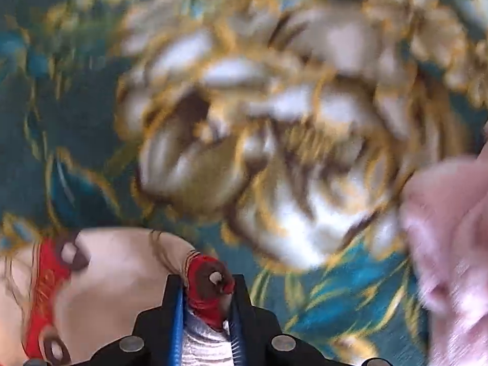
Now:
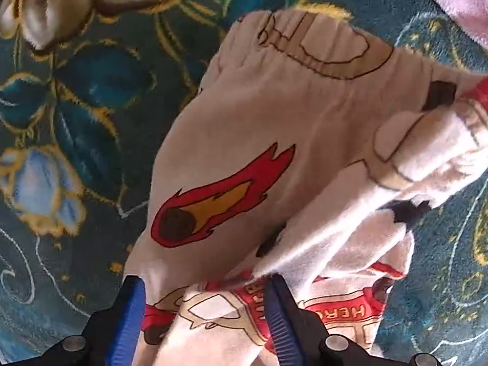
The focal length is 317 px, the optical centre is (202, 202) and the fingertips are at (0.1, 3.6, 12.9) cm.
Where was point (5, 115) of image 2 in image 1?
[54, 196]
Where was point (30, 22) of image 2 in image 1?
[156, 151]
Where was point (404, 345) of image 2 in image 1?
out of view
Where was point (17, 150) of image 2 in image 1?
[40, 236]
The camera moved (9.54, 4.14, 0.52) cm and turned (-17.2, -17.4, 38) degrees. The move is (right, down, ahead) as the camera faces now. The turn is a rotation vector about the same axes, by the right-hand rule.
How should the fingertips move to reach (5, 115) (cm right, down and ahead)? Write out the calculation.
Same point in image 1: (54, 196)
Lens distortion: too large to triangulate
Estimated depth ≈ 17.2 cm
Right of the camera ≈ -12.9 cm
Down from the camera ≈ -5.7 cm
Offset = (right, down, depth) - fingertips = (-12.9, -5.7, 17.2) - (0.1, 3.6, 12.9) = (-13.0, -9.3, 4.3) cm
Is that point where the fingertips would close? no
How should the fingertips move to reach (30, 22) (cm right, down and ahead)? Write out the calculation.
Same point in image 1: (156, 151)
Lens distortion: too large to triangulate
Estimated depth ≈ 14.6 cm
Right of the camera ≈ -10.3 cm
Down from the camera ≈ -10.8 cm
Offset = (right, down, depth) - fingertips = (-10.3, -10.8, 14.6) - (0.1, 3.6, 12.9) = (-10.4, -14.4, 1.7) cm
Is that point where the fingertips would close? no
